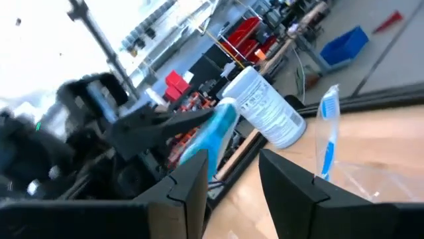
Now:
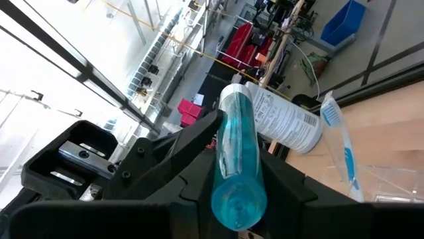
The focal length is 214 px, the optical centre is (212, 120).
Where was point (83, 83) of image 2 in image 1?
[74, 20]
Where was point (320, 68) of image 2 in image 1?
[310, 82]
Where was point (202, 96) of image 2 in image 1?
[192, 75]
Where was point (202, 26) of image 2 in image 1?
[212, 5]
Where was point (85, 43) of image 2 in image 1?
out of view
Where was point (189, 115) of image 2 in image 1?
[175, 89]
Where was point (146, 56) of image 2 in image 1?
[146, 16]
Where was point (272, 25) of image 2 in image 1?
[279, 27]
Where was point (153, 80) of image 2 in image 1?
[147, 44]
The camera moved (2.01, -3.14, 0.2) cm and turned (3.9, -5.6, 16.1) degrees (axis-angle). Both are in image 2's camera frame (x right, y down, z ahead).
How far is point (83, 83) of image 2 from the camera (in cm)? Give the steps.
Match in image 1: (74, 20)
Lens distortion: small
Corrected for the turn = (74, 20) rotated by (-3.9, 5.6, -16.1) degrees = (86, 78)
Parallax in y = 78 - 83 = -5 px, too small to triangulate
Depth by eye ≈ 213.7 cm
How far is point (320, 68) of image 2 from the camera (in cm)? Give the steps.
Match in image 1: (310, 82)
Lens distortion: small
Corrected for the turn = (310, 82) rotated by (-3.9, 5.6, -16.1) degrees = (321, 66)
Parallax in y = 66 - 68 = -2 px, too small to triangulate
Depth by eye ≈ 286.3 cm
